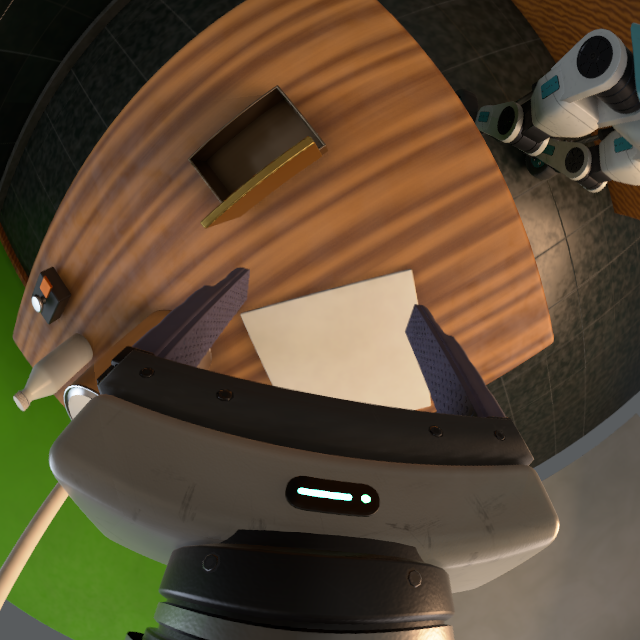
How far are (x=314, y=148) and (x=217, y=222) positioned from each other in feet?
0.33

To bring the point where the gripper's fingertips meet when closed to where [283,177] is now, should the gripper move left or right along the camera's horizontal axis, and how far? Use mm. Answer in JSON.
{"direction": "left", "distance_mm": 41}

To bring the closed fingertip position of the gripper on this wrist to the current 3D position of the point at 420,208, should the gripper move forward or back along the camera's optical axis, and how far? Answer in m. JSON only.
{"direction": "forward", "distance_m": 0.114}

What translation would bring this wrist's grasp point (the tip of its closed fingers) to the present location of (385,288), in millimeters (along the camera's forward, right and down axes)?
(157, 77, -27)

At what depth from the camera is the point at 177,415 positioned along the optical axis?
6.2cm

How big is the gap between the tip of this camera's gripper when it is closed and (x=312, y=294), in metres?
0.17

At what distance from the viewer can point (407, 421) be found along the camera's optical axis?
0.247ft

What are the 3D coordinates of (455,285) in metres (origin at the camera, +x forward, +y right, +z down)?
(0.360, 0.183, -0.046)

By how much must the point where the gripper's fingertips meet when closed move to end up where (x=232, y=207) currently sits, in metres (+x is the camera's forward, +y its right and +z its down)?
(0.005, -0.077, -0.076)

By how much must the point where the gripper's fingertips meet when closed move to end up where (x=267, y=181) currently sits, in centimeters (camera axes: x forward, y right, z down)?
(0.2, -4.9, -9.6)

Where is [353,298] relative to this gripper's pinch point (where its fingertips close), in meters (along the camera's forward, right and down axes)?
(0.166, 0.036, -0.014)

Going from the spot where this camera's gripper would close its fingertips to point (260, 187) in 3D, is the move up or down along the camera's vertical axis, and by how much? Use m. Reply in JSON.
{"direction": "up", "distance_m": 0.093}

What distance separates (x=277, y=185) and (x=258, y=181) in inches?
2.82

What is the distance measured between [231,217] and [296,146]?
3.99 inches

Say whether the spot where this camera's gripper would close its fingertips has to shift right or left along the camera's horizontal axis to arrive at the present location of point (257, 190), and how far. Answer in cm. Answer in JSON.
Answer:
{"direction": "left", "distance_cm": 5.9}

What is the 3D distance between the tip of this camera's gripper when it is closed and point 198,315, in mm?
104

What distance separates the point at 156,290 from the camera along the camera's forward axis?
0.39 m

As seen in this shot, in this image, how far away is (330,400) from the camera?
7.8 cm

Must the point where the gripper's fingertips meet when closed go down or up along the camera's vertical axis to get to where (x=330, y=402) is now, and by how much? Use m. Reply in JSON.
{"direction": "down", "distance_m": 0.036}

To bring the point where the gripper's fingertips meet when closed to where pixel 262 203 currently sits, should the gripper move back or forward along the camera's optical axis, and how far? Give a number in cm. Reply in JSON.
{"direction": "forward", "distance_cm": 12.5}
